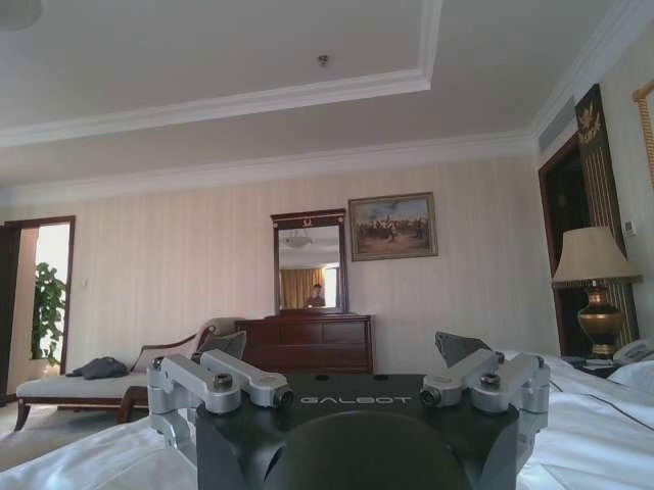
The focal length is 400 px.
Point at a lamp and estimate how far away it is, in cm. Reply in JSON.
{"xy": [591, 260], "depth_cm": 212.4}
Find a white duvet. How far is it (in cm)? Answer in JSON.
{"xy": [596, 444], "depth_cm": 54.8}
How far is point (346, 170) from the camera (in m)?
3.891
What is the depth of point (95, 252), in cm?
427.2
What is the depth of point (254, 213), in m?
4.004
